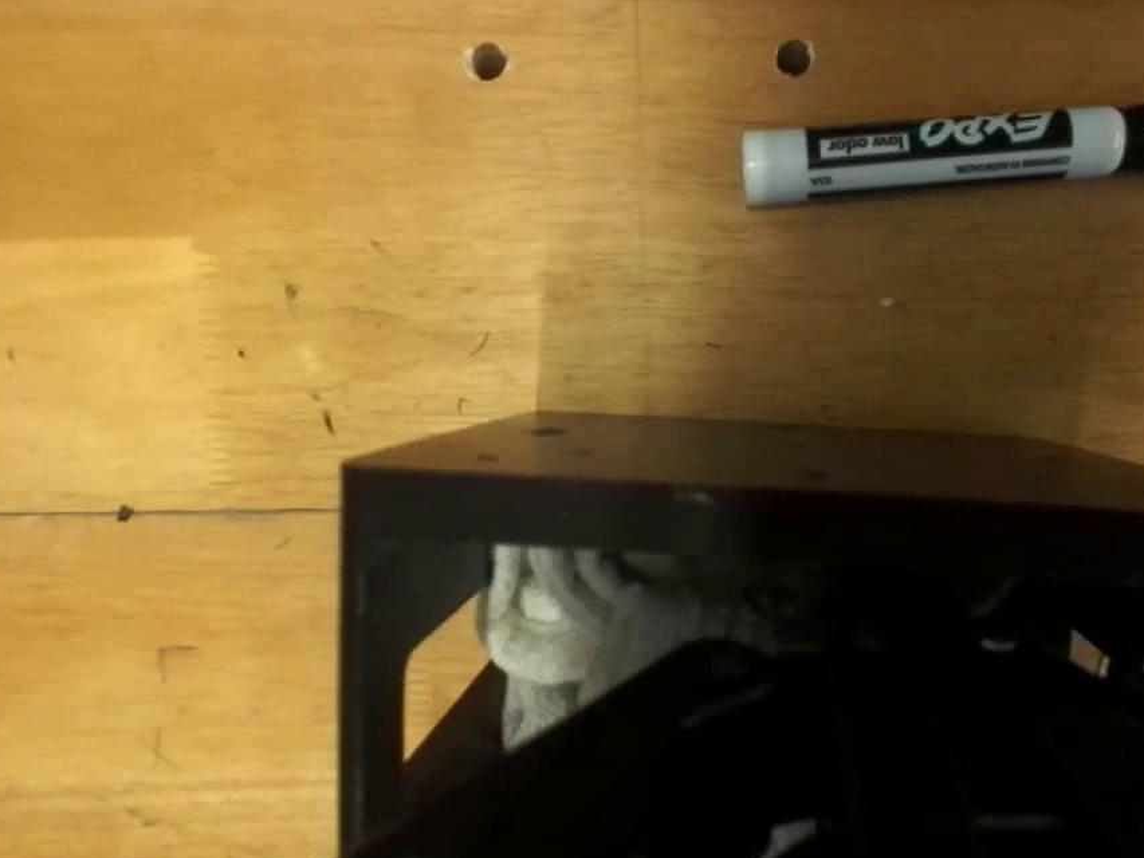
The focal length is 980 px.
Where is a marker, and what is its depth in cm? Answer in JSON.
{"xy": [1082, 141], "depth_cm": 23.3}
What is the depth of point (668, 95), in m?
0.255
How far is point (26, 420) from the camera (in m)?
0.275
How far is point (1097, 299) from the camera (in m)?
0.254
